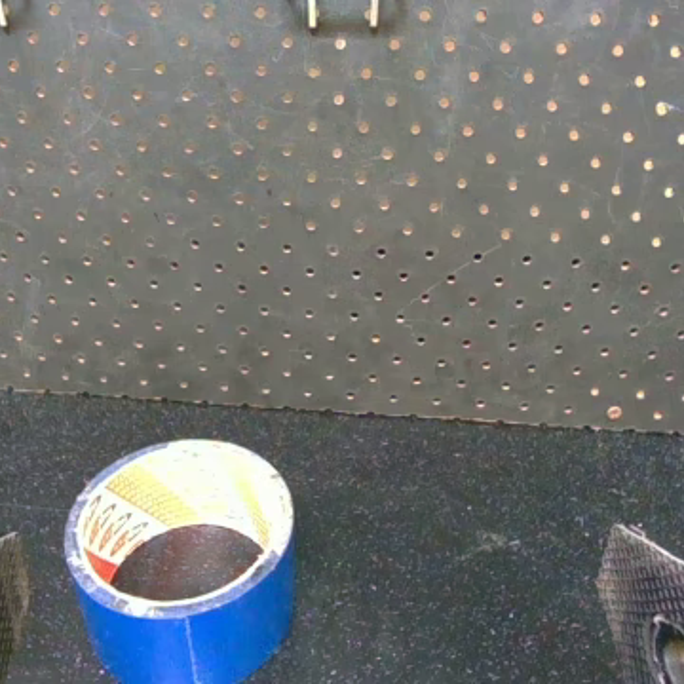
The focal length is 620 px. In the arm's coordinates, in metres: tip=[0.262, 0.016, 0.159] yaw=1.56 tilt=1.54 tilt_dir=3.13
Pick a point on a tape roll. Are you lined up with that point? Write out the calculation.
Tape roll: pixel (181, 515)
Where the gripper would land, going straight down: below the picture
Error right in the picture ≈ -0.065 m
Error up in the picture ≈ 0.145 m
Picture right, in the arm's axes = (cos(yaw), sin(yaw)) = (cos(1.56), sin(1.56)) = (0.011, 1.000)
Picture up, in the arm's axes = (-sin(yaw), cos(yaw)) = (-1.000, 0.011)
Move = error right × picture right + error up × picture up = -0.065 × (0.011, 1.000) + 0.145 × (-1.000, 0.011) = (-0.146, -0.063) m
Goal = tip + move = (0.262, 0.016) + (-0.146, -0.063) = (0.116, -0.047) m
Length of the move = √((-0.146)² + (-0.063)²) = 0.159 m
Lined up (within 0.02 m)? 0.159 ≥ 0.02, so no
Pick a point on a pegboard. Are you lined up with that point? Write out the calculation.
Pegboard: pixel (502, 209)
Where the gripper would land, going straight down: below the picture
Error right in the picture ≈ 0.092 m
Error up in the picture ≈ 0.242 m
Picture right, in the arm's axes = (cos(yaw), sin(yaw)) = (cos(1.56), sin(1.56)) = (0.011, 1.000)
Picture up, in the arm's axes = (-sin(yaw), cos(yaw)) = (-1.000, 0.011)
Move = error right × picture right + error up × picture up = 0.092 × (0.011, 1.000) + 0.242 × (-1.000, 0.011) = (-0.241, 0.095) m
Goal = tip + move = (0.262, 0.016) + (-0.241, 0.095) = (0.021, 0.111) m
Length of the move = √((-0.241)² + 0.095²) = 0.259 m
Lined up (within 0.02 m)? 0.259 ≥ 0.02, so no
